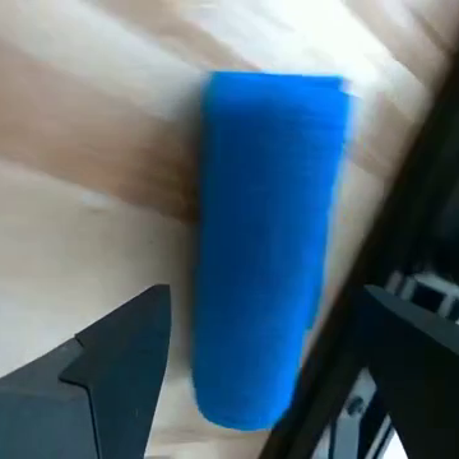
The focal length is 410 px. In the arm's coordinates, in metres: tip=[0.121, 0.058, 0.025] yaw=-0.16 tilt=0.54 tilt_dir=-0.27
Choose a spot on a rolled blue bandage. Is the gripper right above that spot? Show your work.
Rolled blue bandage: at (268, 242)
Spot straight below the gripper: (249, 287)
Error right in the image ≈ 0.005 m
Error up in the image ≈ 0.013 m
Image right, in the arm's axes = (cos(yaw), sin(yaw)) = (cos(-0.16), sin(-0.16)) = (0.987, -0.159)
Image up, in the arm's axes = (-sin(yaw), cos(yaw)) = (0.159, 0.987)
Move = error right × image right + error up × image up = 0.005 × (0.987, -0.159) + 0.013 × (0.159, 0.987) = (0.007, 0.012) m
New position = tip + move = (0.121, 0.058) + (0.007, 0.012) = (0.128, 0.070) m
Distance to move = √(0.007² + 0.012²) = 0.014 m
Lined up (within 0.02 m)? 0.014 < 0.02, so yes
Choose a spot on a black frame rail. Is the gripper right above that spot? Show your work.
Black frame rail: at (412, 191)
Spot straight below the gripper: (249, 287)
Error right in the image ≈ 0.099 m
Error up in the image ≈ 0.005 m
Image right, in the arm's axes = (cos(yaw), sin(yaw)) = (cos(-0.16), sin(-0.16)) = (0.987, -0.159)
Image up, in the arm's axes = (-sin(yaw), cos(yaw)) = (0.159, 0.987)
Move = error right × image right + error up × image up = 0.099 × (0.987, -0.159) + 0.005 × (0.159, 0.987) = (0.099, -0.011) m
New position = tip + move = (0.121, 0.058) + (0.099, -0.011) = (0.220, 0.047) m
Distance to move = √(0.099² + (-0.011)²) = 0.100 m
Lined up (within 0.02 m)? 0.100 ≥ 0.02, so no
